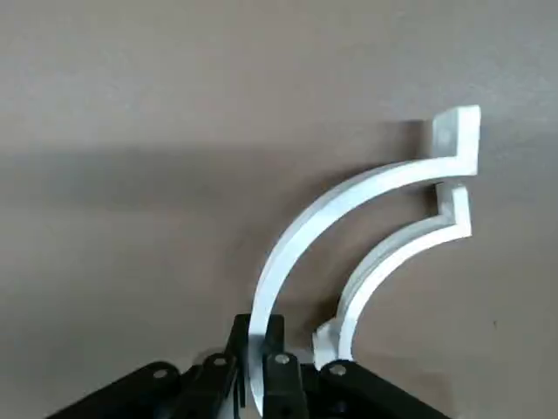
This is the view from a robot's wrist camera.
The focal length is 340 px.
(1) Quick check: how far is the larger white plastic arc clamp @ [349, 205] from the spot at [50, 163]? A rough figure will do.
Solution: 15 centimeters
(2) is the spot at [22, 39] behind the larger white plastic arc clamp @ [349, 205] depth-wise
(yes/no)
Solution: Yes
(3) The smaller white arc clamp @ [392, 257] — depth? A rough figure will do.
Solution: 15 centimeters
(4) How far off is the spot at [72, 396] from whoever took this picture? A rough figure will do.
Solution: 19 centimeters
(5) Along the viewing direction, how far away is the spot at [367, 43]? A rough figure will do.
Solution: 15 centimeters
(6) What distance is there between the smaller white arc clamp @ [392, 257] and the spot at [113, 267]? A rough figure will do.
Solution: 14 centimeters
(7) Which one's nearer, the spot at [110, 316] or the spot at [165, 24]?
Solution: The spot at [165, 24]
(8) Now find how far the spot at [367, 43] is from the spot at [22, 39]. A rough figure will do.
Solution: 16 centimeters
